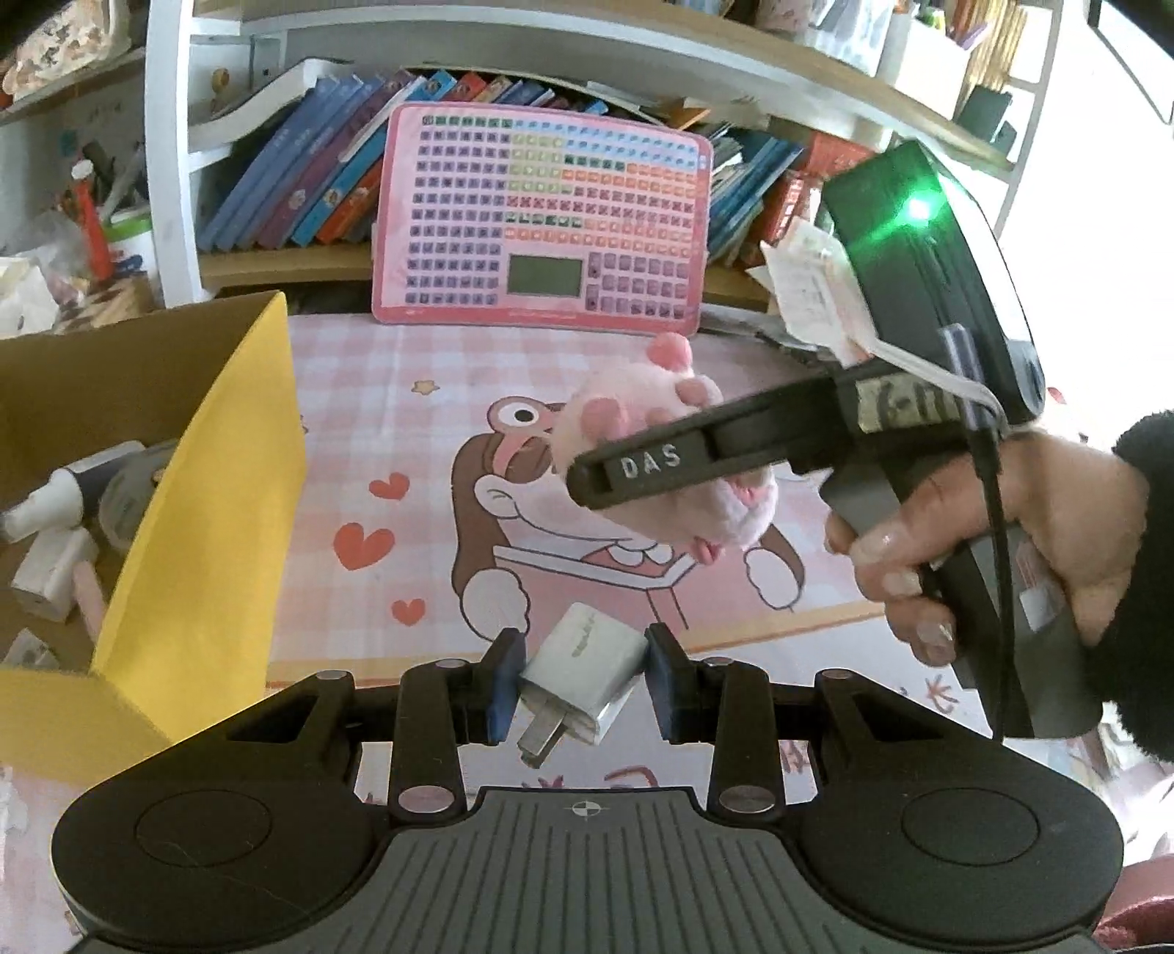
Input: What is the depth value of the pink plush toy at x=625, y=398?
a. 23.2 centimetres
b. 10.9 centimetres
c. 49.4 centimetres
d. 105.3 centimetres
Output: a. 23.2 centimetres
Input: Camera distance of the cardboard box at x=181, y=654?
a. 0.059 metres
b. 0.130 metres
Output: b. 0.130 metres
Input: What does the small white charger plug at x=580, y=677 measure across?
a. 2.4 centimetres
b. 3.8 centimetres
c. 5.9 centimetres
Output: a. 2.4 centimetres
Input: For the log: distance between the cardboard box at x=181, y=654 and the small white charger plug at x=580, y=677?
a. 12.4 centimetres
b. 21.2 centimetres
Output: a. 12.4 centimetres
